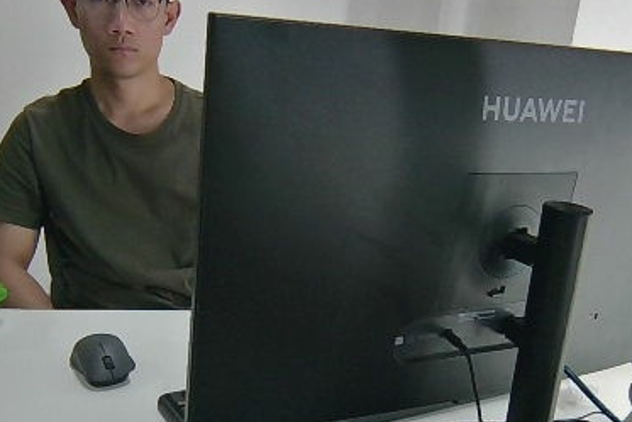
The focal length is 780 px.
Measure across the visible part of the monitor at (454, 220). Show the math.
True span ≈ 31.6 cm
Edges: (437, 405), (472, 37)
Span in the image = √((472 − 437)² + (405 − 37)²) = 370 px
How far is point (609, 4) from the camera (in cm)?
170.7
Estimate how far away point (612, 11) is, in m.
1.716
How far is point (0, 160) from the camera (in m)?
1.400
